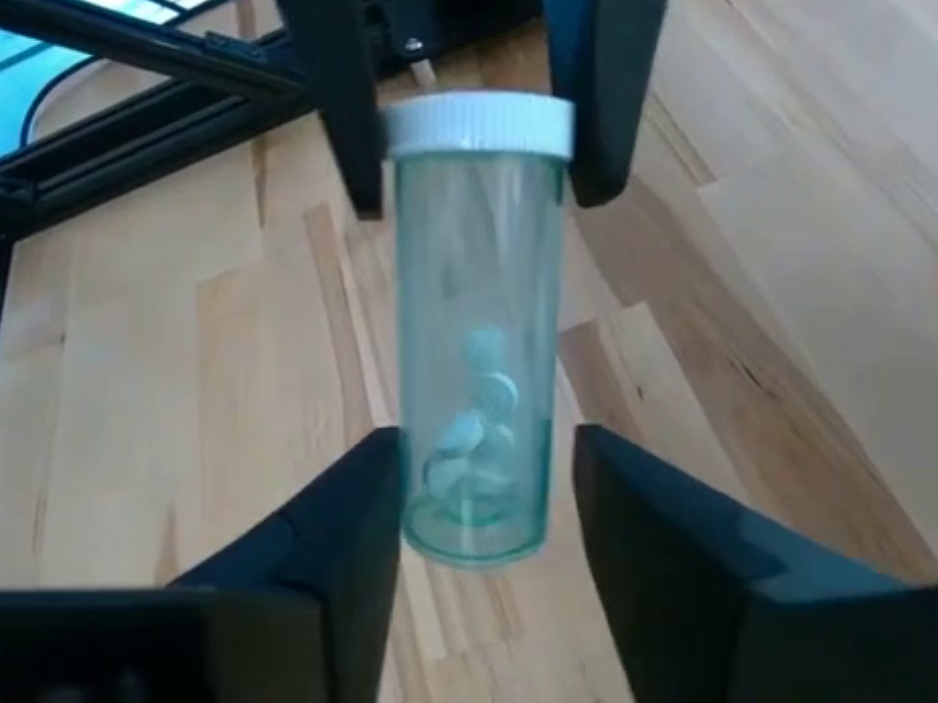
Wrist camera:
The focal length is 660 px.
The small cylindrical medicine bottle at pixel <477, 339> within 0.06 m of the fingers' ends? Yes
